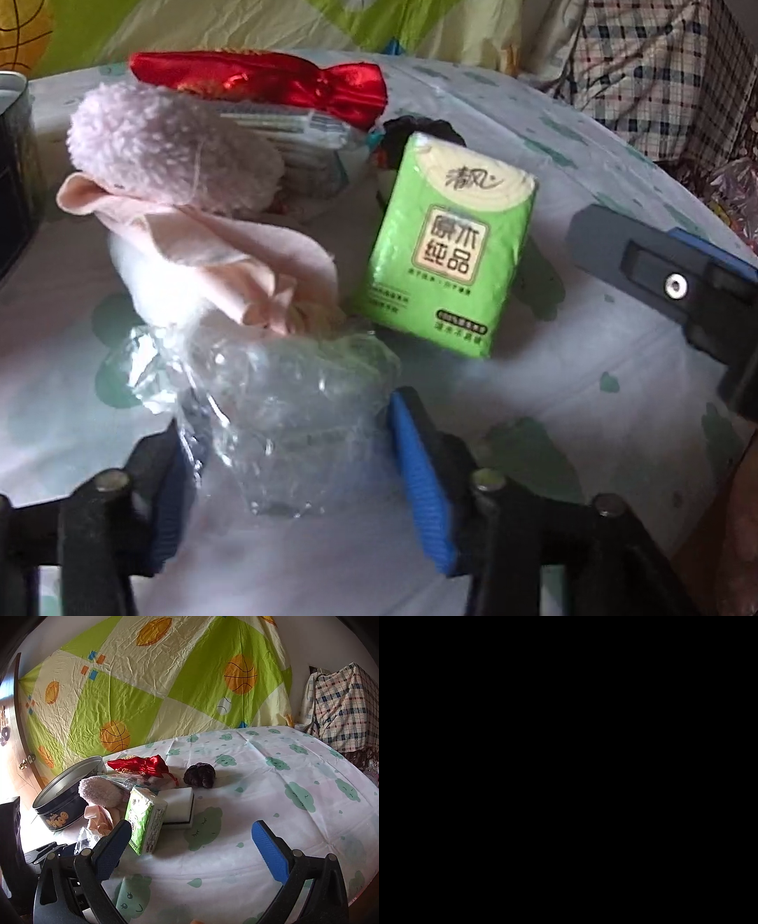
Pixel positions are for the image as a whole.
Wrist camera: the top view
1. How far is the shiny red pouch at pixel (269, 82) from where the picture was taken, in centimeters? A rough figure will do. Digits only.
16
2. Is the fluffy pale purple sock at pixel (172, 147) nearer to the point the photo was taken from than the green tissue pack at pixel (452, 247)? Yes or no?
yes
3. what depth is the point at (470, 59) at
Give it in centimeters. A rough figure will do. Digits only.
59
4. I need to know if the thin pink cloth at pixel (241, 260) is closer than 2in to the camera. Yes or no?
no
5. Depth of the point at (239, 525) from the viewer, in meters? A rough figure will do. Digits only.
0.10
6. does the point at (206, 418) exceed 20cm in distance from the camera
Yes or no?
no
